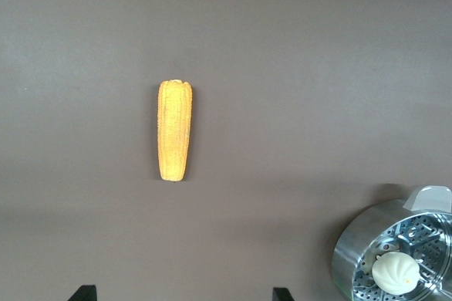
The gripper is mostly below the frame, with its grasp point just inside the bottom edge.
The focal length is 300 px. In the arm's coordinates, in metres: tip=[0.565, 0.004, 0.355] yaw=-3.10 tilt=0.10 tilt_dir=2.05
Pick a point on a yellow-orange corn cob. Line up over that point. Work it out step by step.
Yellow-orange corn cob: pixel (175, 92)
Going straight down, the gripper lands at: (189, 177)
Error right in the image ≈ -0.017 m
Error up in the image ≈ 0.136 m
Image right, in the arm's axes = (cos(yaw), sin(yaw)) = (cos(-3.10), sin(-3.10)) = (-0.999, -0.042)
Image up, in the arm's axes = (-sin(yaw), cos(yaw)) = (0.042, -0.999)
Move = error right × image right + error up × image up = -0.017 × (-0.999, -0.042) + 0.136 × (0.042, -0.999) = (0.023, -0.135) m
Goal = tip + move = (0.565, 0.004) + (0.023, -0.135) = (0.588, -0.131) m
Distance to move = √(0.023² + (-0.135)²) = 0.137 m
Already lined up (within 0.02 m)? 0.137 ≥ 0.02, so no
